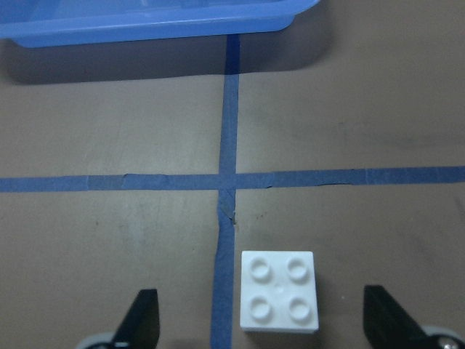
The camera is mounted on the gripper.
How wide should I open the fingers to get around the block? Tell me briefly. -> 3.1 cm, roughly.
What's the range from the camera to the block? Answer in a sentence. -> That's 14.3 cm.
